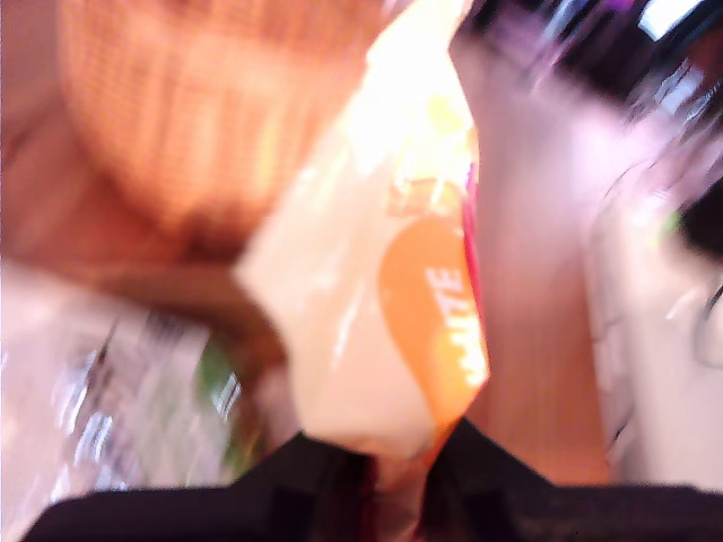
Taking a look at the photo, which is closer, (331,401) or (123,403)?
(331,401)

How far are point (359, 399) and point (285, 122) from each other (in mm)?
188

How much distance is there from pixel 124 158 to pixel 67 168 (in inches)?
2.61

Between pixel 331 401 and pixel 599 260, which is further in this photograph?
pixel 599 260

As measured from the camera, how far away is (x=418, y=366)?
7.5 cm

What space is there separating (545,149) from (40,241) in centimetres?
43.7

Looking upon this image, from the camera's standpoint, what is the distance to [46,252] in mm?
269

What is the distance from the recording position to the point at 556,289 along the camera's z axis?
15.46 inches

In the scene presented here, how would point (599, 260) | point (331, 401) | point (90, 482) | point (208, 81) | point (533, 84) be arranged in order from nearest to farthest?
1. point (331, 401)
2. point (90, 482)
3. point (208, 81)
4. point (599, 260)
5. point (533, 84)

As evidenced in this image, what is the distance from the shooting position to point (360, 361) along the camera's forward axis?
0.077 meters

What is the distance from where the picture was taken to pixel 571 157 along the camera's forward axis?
1.708 feet

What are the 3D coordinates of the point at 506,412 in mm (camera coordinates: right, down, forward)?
(83, 82, 310)

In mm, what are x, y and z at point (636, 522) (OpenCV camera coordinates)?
(27, 25, 52)

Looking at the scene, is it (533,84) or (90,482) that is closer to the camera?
(90,482)

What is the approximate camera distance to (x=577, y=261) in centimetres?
42.3

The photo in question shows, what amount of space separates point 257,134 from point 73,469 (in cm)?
15.6

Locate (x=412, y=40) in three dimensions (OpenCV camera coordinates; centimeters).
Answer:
(0.8, -4.5, 9.7)

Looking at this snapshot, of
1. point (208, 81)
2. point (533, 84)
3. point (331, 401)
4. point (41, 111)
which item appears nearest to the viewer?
point (331, 401)

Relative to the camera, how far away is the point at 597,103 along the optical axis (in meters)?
0.620

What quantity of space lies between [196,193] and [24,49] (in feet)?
0.654

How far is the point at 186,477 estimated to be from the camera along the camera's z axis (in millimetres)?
171

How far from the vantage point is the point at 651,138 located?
0.617 metres

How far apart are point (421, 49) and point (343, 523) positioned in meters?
0.089
